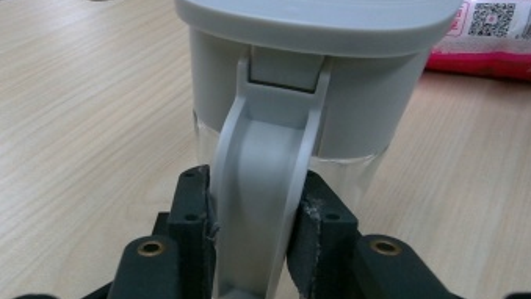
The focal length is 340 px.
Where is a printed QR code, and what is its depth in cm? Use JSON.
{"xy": [492, 14], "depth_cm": 22.3}
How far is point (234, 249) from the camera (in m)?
0.093
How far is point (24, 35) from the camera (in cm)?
31.9
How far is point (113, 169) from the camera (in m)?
0.199
